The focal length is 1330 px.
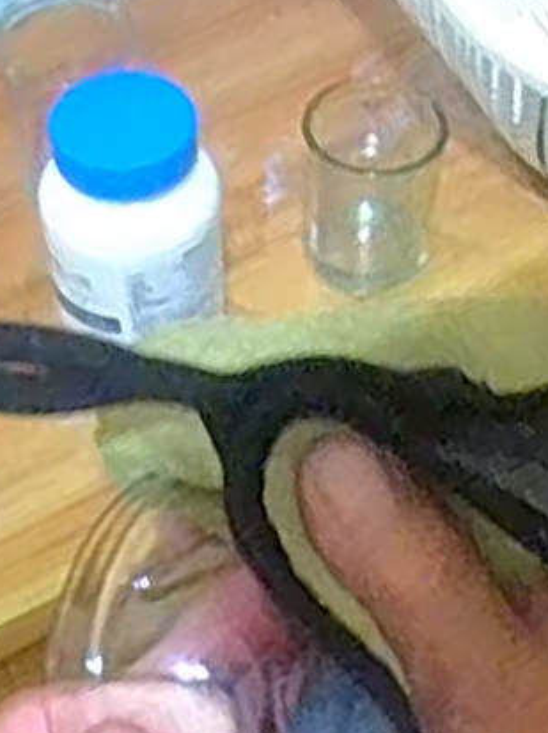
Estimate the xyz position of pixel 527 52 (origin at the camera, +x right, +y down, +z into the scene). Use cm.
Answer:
(8.7, -10.7, 45.3)

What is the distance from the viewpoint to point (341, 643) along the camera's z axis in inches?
9.52

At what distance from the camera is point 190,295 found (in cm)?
45.0

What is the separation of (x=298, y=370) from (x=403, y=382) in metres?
0.02

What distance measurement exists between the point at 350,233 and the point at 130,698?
11.83 inches

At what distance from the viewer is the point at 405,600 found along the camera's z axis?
0.25 m

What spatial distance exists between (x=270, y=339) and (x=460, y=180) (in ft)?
0.98

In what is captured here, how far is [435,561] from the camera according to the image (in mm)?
251

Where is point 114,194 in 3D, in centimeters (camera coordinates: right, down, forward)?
(-5.1, -5.5, 42.1)

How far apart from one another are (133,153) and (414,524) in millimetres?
208

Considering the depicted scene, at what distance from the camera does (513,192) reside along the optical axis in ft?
1.78

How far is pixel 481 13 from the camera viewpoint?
466mm

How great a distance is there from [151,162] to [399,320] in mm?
174

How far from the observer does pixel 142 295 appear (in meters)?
0.44

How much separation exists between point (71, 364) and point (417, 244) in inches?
12.28

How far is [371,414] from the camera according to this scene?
247 millimetres

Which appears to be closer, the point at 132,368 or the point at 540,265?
the point at 132,368

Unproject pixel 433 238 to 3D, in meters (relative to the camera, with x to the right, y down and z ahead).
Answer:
(0.065, -0.052, 0.539)

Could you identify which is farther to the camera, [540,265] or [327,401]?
[540,265]

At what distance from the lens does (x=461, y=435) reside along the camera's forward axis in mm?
248
